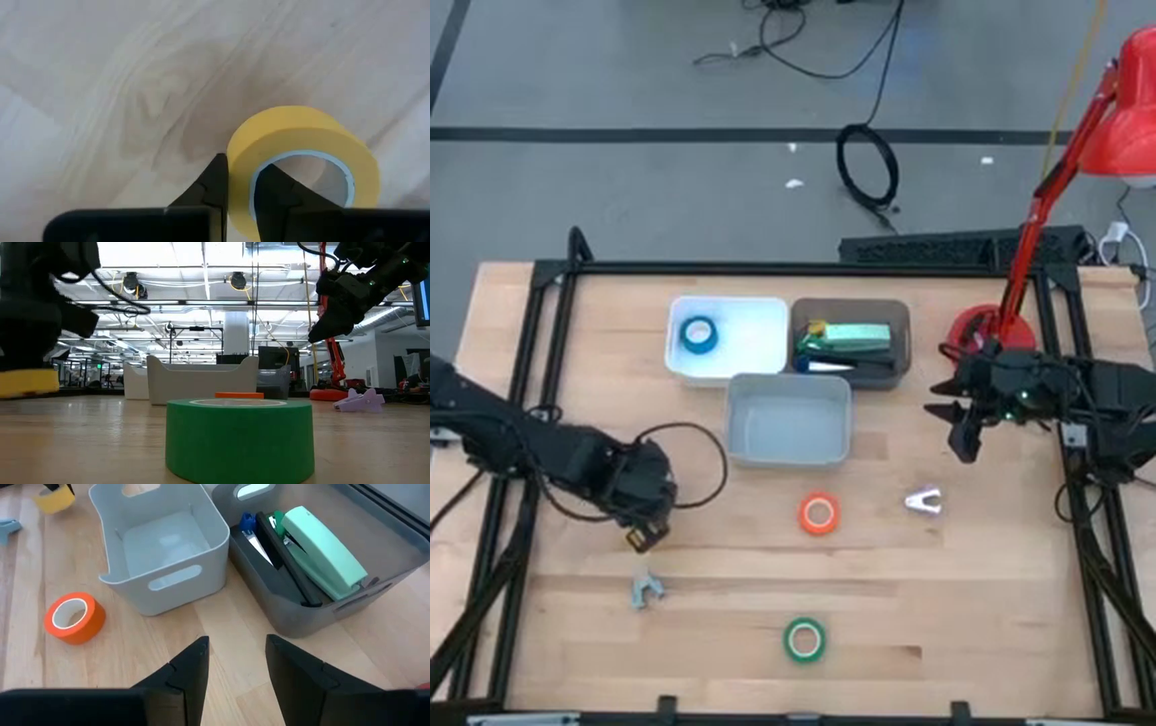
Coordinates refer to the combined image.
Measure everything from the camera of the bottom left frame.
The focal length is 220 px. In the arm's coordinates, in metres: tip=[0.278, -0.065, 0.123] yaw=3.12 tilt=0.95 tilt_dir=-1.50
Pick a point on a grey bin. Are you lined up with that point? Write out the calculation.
Grey bin: at (316, 612)
Spot straight below the gripper: (243, 696)
Offset right in the picture ≈ 0.061 m
Offset up in the picture ≈ 0.045 m
Picture right, in the arm's axes = (cos(yaw), sin(yaw)) = (cos(3.12), sin(3.12)) = (-1.000, 0.022)
Picture up, in the arm's axes = (-sin(yaw), cos(yaw)) = (-0.022, -1.000)
Move = offset right × picture right + offset up × picture up = 0.061 × (-1.000, 0.022) + 0.045 × (-0.022, -1.000) = (-0.062, -0.044) m
Target = tip + move = (0.278, -0.065) + (-0.062, -0.044) = (0.216, -0.109) m
Distance to move = √((-0.062)² + (-0.044)²) = 0.076 m
Lined up (within 0.02 m)? 0.076 ≥ 0.02, so no
